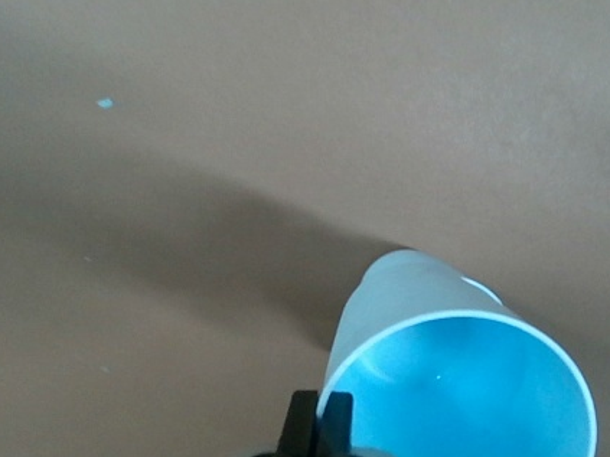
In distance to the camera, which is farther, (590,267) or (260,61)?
(590,267)

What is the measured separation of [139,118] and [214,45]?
0.06 metres

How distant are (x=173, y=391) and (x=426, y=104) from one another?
0.751 feet

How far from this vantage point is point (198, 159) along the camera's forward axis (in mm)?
317

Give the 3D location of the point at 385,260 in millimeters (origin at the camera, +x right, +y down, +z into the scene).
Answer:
(46, 18, 312)

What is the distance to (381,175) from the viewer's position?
32.2 centimetres

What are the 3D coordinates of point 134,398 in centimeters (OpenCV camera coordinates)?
(-10.3, 10.4, 35.0)

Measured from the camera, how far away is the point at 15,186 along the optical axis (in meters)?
0.32

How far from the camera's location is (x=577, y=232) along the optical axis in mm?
333

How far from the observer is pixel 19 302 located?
0.33m

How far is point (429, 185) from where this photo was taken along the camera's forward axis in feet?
1.06

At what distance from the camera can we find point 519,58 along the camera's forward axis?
1.009 feet

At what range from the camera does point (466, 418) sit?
0.20 m

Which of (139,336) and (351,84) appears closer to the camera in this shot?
(351,84)

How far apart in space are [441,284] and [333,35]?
175 millimetres

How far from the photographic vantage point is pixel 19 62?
0.30m

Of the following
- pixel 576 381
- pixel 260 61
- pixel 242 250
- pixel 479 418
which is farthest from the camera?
pixel 242 250

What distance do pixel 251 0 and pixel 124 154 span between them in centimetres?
10.8

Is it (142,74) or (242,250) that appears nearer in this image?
(142,74)

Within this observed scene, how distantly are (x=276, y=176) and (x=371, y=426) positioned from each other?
162mm

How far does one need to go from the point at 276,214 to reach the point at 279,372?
0.330 feet

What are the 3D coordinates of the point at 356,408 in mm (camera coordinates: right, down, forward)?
(19, 67, 205)

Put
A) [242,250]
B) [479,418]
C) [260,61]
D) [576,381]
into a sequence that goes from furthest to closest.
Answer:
[242,250] > [260,61] > [479,418] > [576,381]
